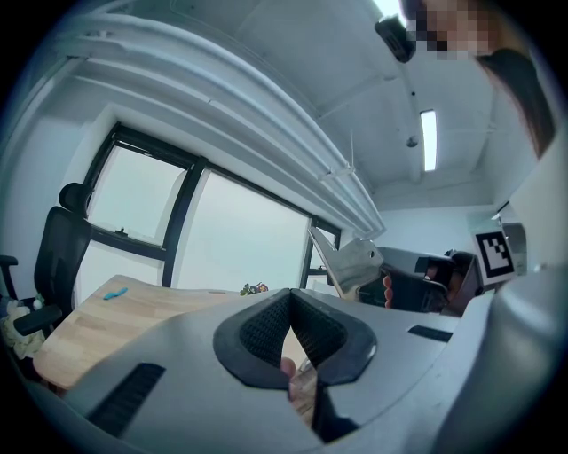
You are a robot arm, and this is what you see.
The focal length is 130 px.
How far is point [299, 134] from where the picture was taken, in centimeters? 92.1
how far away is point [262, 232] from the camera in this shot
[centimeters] 152.9
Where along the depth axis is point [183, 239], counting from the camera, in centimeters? 100.5
